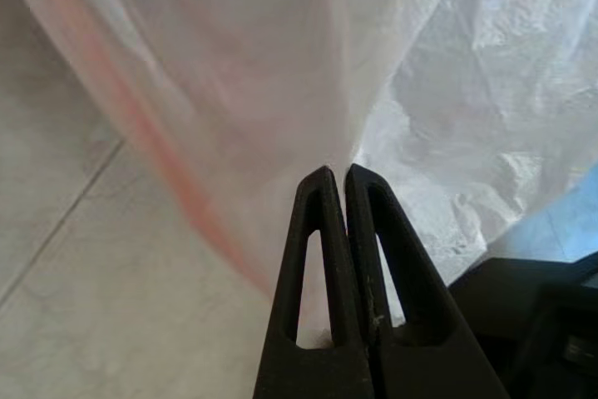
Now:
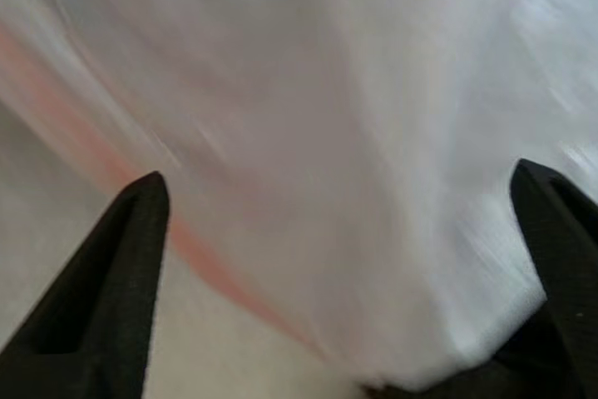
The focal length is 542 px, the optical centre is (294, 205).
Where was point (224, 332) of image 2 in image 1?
[188, 302]
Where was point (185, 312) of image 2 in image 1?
[153, 277]
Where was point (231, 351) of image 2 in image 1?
[191, 320]
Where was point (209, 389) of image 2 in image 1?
[165, 353]
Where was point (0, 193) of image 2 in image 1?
out of view
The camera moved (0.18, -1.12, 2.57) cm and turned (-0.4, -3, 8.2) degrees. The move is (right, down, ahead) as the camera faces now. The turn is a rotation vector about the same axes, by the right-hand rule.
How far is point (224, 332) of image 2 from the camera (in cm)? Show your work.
Same point in image 1: (188, 302)
Lens distortion: small
Without the rotation = (188, 302) rotated by (0.4, 3, -8.2) degrees = (232, 309)
Shift in y = 309 - 332 = -23 px
Pixels from centre = 309 - 205 = 104 px
Depth = (focal length · move down - pixels from centre · move ahead) / shift = (542 · (-1.12) - 104 · 2.57) / (-23) = (-607.04 - 267.28) / (-23) = -874.32 / (-23) = 38.0 cm
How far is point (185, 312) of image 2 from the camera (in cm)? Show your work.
Same point in image 1: (153, 277)
Lens distortion: small
Without the rotation = (153, 277) rotated by (0.4, 3, -8.2) degrees = (194, 289)
Shift in y = 289 - 312 = -23 px
Pixels from centre = 289 - 205 = 84 px
Depth = (focal length · move down - pixels from centre · move ahead) / shift = (542 · (-1.12) - 84 · 2.57) / (-23) = (-607.04 - 215.88) / (-23) = -822.92 / (-23) = 35.8 cm
